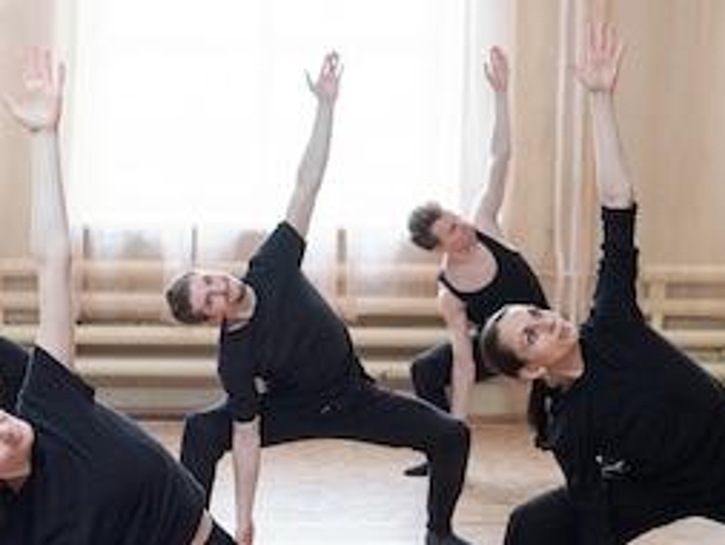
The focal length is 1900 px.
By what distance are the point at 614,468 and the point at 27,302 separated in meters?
3.60

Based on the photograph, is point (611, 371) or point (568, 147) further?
point (568, 147)

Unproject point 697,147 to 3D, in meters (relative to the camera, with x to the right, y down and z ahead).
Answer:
(1.30, -0.49, 7.61)

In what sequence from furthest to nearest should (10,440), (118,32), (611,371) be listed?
(118,32), (611,371), (10,440)

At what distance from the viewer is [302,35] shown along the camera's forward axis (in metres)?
7.33

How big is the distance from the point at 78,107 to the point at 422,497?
213 cm

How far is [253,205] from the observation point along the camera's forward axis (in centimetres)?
734

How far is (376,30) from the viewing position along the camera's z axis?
7396 millimetres

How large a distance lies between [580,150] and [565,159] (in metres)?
0.07

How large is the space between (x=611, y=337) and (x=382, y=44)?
363 centimetres

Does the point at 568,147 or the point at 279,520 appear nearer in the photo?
the point at 279,520

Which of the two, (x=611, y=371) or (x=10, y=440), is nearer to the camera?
(x=10, y=440)

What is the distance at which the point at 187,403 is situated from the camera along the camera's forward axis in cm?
754

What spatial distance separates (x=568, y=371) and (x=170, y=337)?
3688 millimetres

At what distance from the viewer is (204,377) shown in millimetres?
7412

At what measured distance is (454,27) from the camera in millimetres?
7455

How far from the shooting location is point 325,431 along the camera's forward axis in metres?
5.36

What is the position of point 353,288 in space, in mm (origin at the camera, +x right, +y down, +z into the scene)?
(-34, 61, 7416)

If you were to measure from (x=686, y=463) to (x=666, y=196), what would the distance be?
3.75 m

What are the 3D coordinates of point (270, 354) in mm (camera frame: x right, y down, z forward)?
(-250, 223, 5190)

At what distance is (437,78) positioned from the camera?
7.44 meters

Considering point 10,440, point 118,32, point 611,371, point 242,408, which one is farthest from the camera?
point 118,32

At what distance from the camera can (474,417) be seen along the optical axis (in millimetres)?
7635
